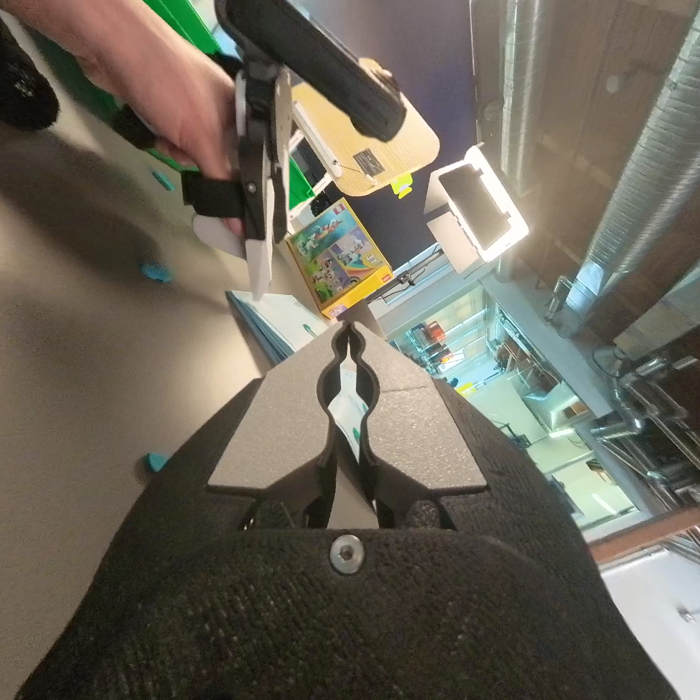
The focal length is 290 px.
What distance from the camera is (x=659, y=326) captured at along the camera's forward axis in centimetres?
275.6

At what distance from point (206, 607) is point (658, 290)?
4.737m

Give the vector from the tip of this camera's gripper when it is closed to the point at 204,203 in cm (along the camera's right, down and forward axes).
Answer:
(-10.1, -8.9, 5.2)

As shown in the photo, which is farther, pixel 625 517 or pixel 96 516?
pixel 625 517

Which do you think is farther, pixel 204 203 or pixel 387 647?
pixel 204 203

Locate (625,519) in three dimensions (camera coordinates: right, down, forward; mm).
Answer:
(4286, 2632, 4564)

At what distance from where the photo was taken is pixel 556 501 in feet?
0.202

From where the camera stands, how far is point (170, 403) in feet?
0.473

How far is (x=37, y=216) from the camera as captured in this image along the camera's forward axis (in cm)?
13.7

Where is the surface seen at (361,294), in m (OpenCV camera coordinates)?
(0.021, -0.101, 0.532)

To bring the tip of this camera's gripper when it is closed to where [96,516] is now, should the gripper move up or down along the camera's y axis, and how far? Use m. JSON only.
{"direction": "down", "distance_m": 0.068}

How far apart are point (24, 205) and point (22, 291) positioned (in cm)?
5.4

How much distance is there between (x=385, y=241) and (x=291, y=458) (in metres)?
2.342

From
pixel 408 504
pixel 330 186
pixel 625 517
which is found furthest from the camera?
pixel 625 517

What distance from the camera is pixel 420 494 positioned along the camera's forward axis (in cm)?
6.4

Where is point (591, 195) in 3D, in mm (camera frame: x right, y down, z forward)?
(2518, -1608, 3066)

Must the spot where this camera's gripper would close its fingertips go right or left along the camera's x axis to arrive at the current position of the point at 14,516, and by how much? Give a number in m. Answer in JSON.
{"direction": "left", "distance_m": 0.092}

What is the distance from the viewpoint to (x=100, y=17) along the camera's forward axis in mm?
150

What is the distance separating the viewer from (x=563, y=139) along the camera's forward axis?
3031 mm

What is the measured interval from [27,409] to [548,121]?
4.388 m

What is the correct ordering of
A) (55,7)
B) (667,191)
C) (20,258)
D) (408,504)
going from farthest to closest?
(667,191), (55,7), (20,258), (408,504)

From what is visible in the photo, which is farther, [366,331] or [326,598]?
[366,331]

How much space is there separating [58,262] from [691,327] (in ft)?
12.360

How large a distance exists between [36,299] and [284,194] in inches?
8.13

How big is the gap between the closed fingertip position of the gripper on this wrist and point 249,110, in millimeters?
144

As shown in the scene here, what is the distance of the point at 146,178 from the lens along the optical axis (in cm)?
24.7

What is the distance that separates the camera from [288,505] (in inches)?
2.69
